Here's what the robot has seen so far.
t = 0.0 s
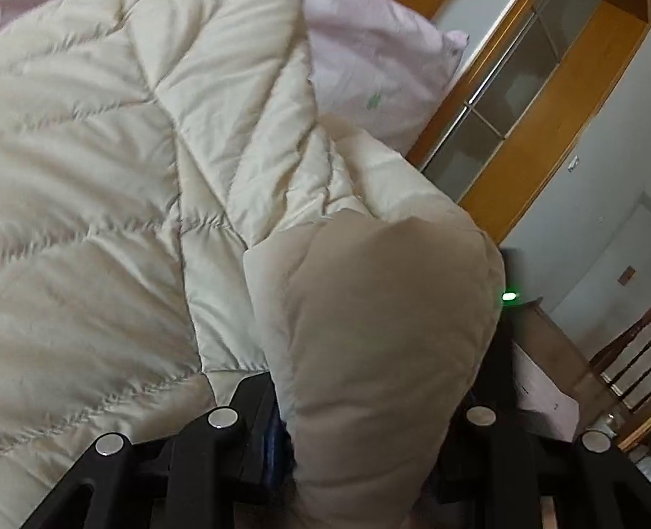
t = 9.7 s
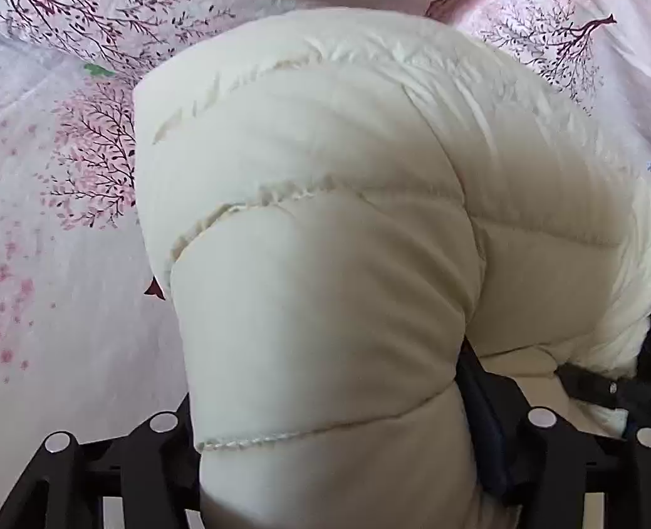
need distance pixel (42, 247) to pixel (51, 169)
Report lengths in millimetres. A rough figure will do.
40
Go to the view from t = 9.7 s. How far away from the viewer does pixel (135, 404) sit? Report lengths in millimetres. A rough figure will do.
133
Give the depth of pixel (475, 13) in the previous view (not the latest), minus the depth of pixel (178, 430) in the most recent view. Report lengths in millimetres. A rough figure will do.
662
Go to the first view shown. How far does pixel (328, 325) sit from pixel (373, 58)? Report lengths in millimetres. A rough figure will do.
472
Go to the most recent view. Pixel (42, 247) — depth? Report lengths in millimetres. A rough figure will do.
132
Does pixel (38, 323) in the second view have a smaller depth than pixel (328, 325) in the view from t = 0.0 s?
no
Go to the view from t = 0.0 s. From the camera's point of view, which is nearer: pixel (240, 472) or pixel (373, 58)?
pixel (240, 472)
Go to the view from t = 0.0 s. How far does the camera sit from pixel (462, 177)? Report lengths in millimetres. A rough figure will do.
1816
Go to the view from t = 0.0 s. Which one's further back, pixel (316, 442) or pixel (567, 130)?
pixel (567, 130)
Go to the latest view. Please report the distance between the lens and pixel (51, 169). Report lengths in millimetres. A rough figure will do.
145
